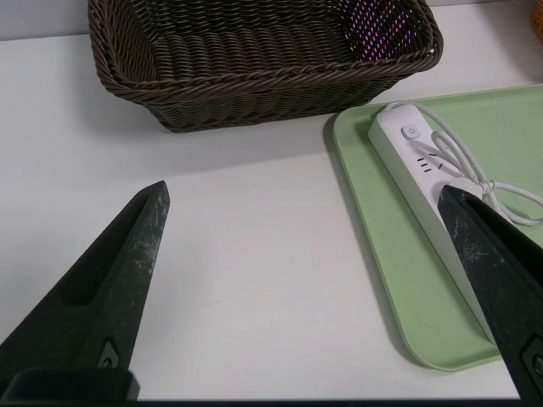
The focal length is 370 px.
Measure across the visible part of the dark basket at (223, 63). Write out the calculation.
Physical size ≈ 27.9 cm
Edge pixels: (96, 65), (434, 65)
Size in pixels = 434 − 96 = 338 px
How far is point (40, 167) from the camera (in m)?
0.349
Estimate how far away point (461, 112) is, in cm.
41.7
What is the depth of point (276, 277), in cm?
32.0
